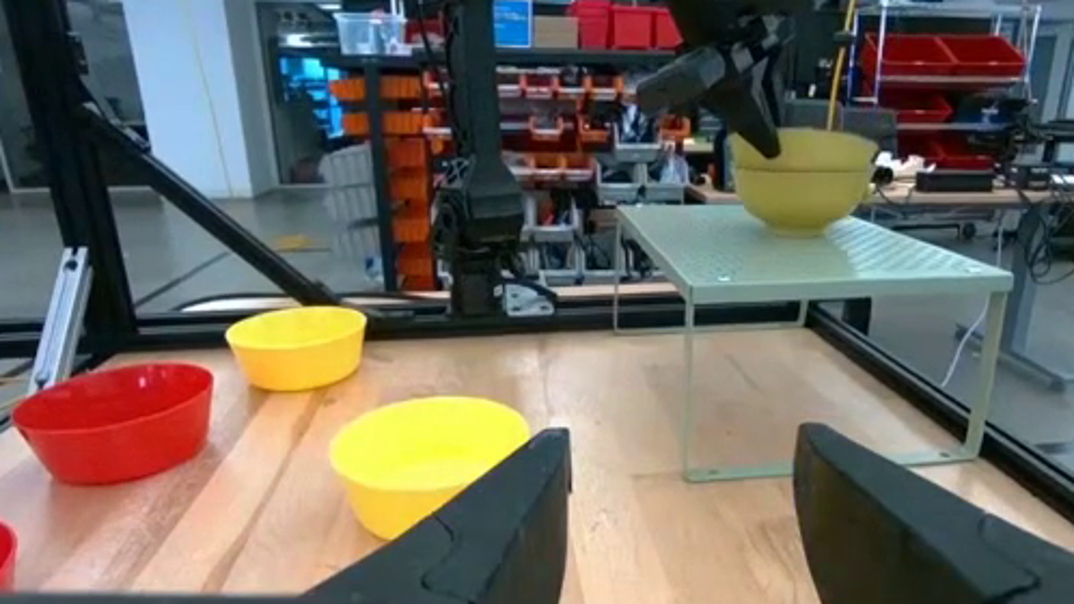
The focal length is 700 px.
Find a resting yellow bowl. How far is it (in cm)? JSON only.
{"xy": [805, 188], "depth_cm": 53.3}
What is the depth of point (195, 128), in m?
4.752
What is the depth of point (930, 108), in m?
3.510
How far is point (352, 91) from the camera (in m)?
2.558
